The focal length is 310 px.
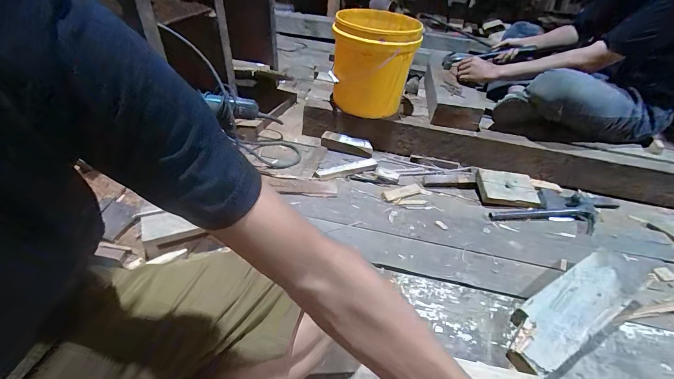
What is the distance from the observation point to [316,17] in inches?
74.64

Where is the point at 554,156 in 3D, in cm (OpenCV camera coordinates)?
(66.2, -10.1, 95.1)

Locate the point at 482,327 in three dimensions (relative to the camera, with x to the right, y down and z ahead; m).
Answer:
(0.296, 0.280, 0.632)

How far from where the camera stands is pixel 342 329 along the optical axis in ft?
0.901

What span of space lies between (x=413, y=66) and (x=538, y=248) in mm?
920

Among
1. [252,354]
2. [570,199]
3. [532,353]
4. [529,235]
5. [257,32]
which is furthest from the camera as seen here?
[257,32]

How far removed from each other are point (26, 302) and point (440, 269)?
27.55 inches

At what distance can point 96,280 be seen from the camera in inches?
14.98

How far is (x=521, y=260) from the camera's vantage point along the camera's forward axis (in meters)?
0.770

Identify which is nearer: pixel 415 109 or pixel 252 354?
pixel 252 354

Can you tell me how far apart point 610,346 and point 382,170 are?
65.0 centimetres

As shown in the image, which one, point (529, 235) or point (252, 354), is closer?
point (252, 354)

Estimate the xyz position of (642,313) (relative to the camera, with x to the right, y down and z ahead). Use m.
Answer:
(0.669, 0.271, 0.682)

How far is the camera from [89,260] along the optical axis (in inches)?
15.04

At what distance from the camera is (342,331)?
0.903ft

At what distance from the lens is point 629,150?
979 mm

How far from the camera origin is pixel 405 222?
0.832 metres

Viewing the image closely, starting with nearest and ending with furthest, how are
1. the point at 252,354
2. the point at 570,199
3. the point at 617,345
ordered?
the point at 252,354 → the point at 617,345 → the point at 570,199

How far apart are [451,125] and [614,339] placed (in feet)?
2.145

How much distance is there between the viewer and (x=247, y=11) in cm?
117.5

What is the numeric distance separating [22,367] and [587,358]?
864mm

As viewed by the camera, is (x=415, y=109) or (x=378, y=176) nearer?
(x=378, y=176)

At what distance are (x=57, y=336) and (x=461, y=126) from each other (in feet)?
3.333
